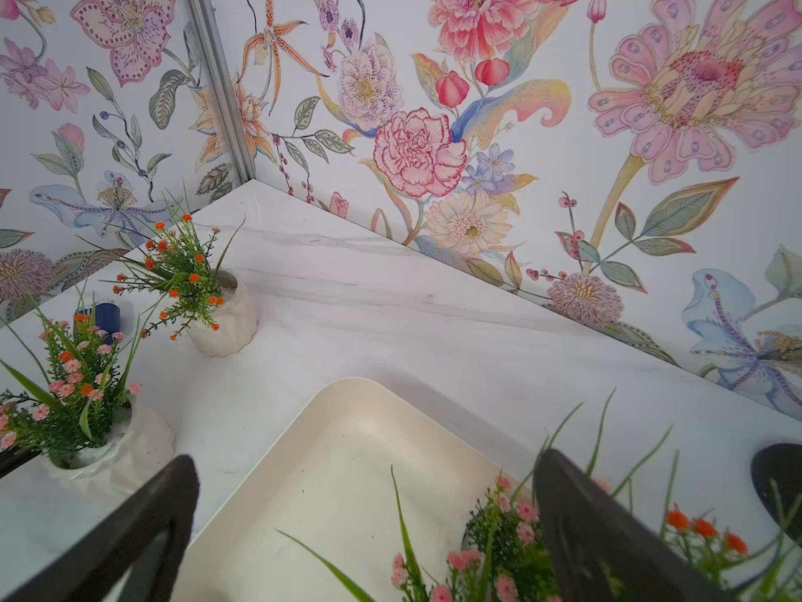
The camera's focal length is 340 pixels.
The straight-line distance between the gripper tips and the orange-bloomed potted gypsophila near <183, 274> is 351 mm.
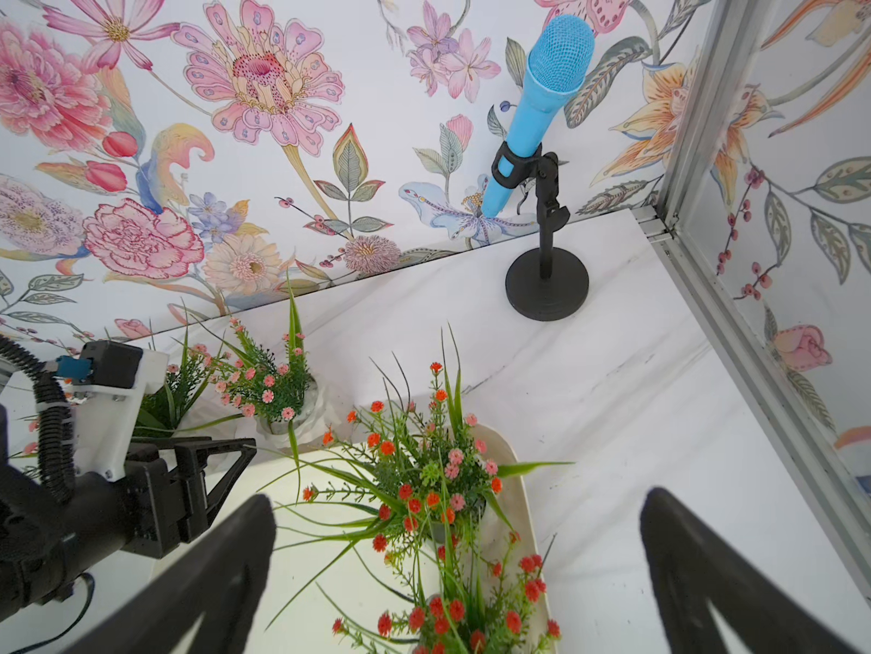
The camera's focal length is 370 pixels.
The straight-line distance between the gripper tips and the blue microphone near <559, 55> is 303 mm.
